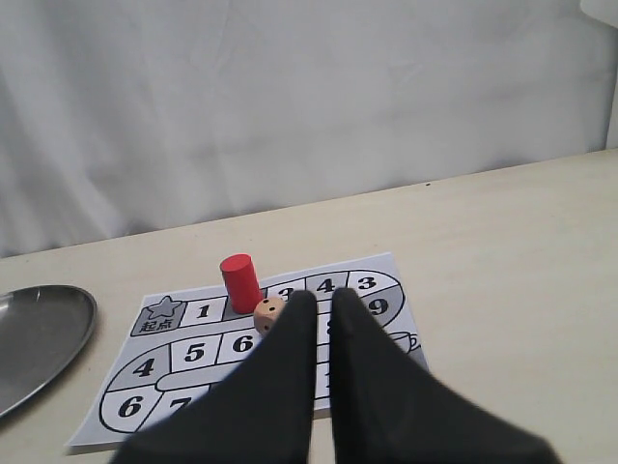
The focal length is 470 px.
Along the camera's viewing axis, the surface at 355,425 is 2.7 inches out.
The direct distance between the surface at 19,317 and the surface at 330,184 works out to 17.6 inches.
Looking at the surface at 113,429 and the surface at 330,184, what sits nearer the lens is the surface at 113,429.
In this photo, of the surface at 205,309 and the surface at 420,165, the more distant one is the surface at 420,165.
